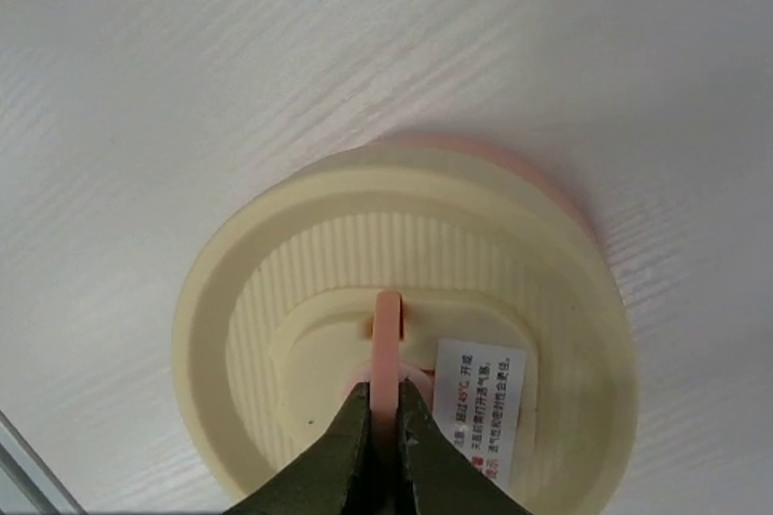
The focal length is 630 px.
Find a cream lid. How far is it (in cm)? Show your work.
Position in the image: (258, 331)
Opposite edges: (178, 302), (629, 342)
Size in pixels = √((629 − 178)² + (342 − 302)²) = 453 px
Actual size ≈ 10.4 cm
Distance from the camera = focal length × actual size / size in pixels = 630 × 10.4 / 453 = 14.5 cm
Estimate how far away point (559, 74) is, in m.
0.17
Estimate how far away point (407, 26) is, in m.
0.18
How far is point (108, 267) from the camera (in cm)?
23.1
